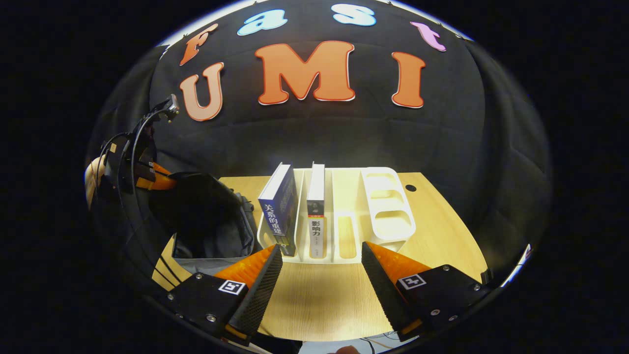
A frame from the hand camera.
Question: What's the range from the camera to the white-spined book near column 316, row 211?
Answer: 28.6 cm.

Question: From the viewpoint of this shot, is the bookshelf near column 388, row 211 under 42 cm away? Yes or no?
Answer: Yes.

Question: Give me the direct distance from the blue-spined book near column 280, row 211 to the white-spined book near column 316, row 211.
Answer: 7.7 cm.

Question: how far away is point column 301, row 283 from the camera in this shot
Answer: 32.4 cm.

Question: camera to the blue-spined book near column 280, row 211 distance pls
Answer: 30.9 cm.

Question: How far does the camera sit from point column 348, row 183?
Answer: 48.9 cm.

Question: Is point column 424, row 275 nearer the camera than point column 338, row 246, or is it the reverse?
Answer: Point column 424, row 275.

